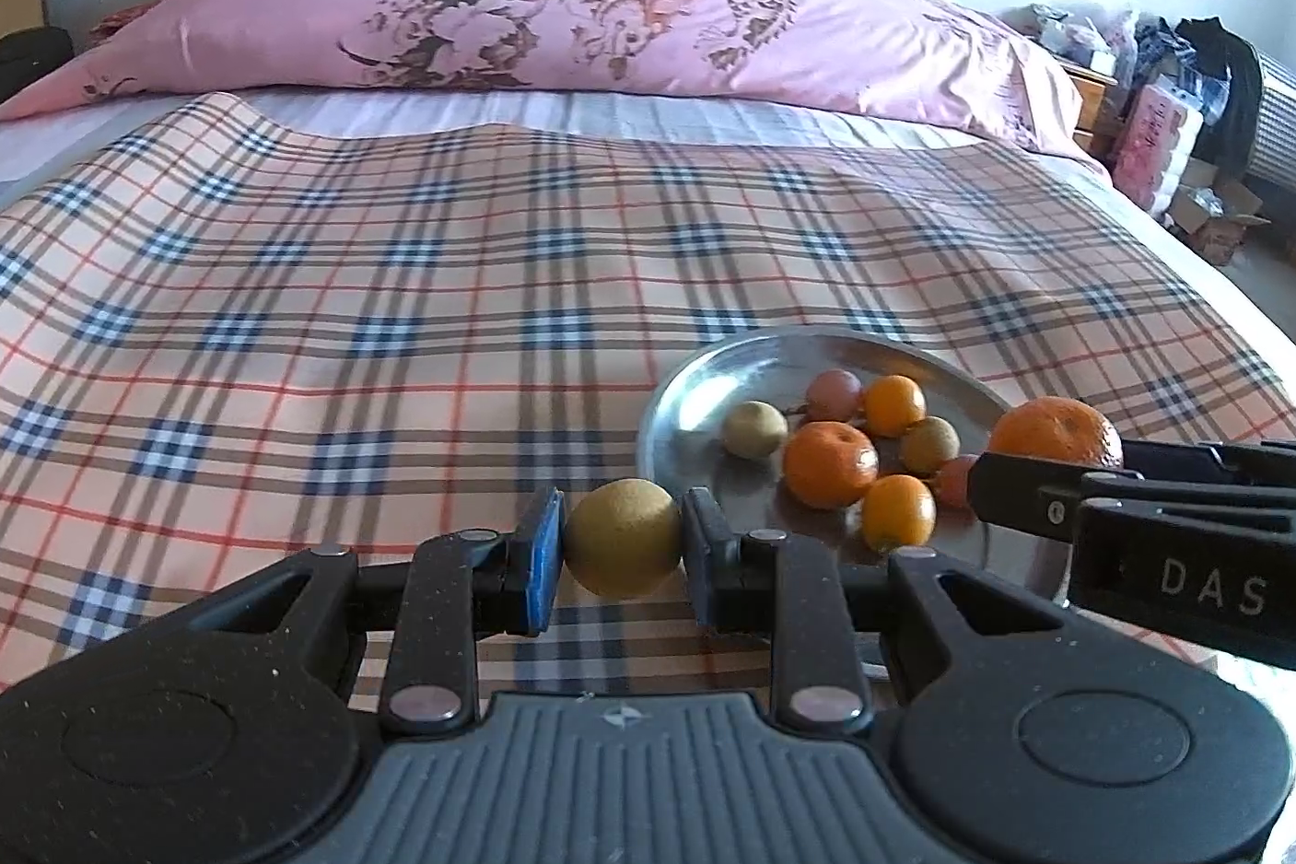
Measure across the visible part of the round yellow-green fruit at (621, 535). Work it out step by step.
Physical size: about 2.4 cm
Edge pixels: (620, 480), (623, 597)
Apparent size = sqrt((623 - 620)^2 + (597 - 480)^2) = 117 px
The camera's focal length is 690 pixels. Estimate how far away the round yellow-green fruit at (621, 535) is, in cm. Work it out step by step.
Distance from the camera = focal length * physical size / apparent size = 690 * 2.4 / 117 = 14.2 cm
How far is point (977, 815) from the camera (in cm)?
4.1
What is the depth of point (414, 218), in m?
0.51
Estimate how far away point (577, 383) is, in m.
0.36
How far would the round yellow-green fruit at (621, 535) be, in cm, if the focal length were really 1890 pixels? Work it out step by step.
Distance from the camera = focal length * physical size / apparent size = 1890 * 2.4 / 117 = 38.8 cm
